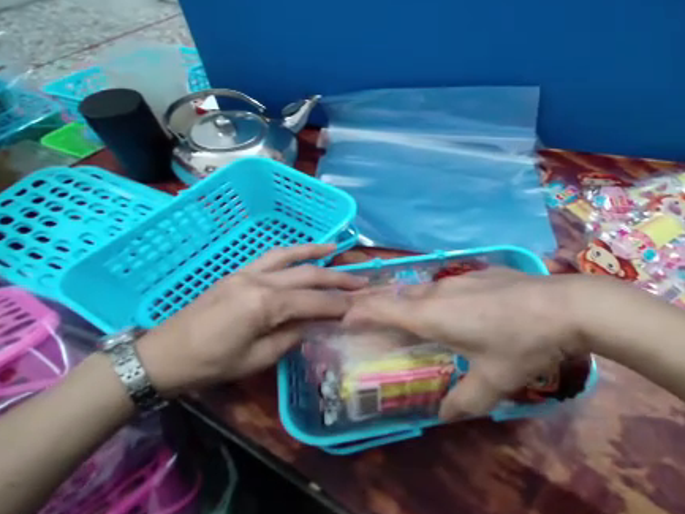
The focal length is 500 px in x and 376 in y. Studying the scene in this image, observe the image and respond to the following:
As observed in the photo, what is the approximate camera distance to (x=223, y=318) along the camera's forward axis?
1.007ft

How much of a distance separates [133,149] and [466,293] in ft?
1.383

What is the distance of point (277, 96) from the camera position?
52.5 centimetres

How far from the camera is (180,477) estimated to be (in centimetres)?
53.4

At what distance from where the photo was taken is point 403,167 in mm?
561

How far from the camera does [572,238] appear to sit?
0.511 meters

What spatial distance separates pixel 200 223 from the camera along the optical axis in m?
0.488

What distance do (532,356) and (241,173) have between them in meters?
0.325

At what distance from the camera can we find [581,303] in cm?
24.3

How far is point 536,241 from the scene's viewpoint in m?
0.507

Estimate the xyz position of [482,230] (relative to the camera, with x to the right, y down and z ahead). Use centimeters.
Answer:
(14.5, -3.4, 51.7)

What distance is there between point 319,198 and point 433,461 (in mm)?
276

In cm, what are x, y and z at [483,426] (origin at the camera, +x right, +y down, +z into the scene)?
(11.0, 16.3, 43.2)

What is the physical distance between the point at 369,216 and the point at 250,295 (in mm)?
254

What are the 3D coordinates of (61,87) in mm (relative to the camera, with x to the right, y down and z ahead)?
(-375, -297, 657)

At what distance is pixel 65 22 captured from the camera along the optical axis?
5.851ft

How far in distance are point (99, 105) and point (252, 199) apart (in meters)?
0.187

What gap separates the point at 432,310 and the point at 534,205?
30.7cm
